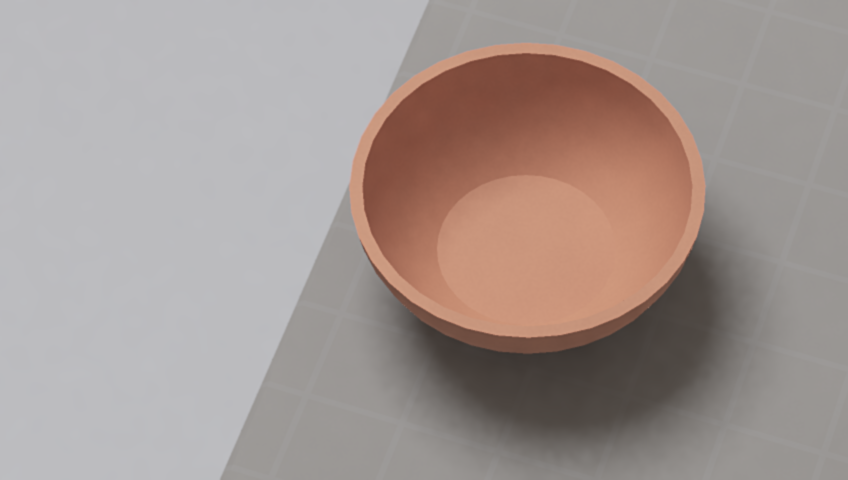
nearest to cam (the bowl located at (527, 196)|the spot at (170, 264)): the bowl located at (527, 196)
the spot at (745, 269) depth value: 0.83 m
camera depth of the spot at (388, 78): 1.98 m
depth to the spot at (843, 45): 0.87 m
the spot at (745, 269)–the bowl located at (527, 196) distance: 0.06 m
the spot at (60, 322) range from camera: 1.90 m
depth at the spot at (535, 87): 0.84 m
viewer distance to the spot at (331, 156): 1.95 m
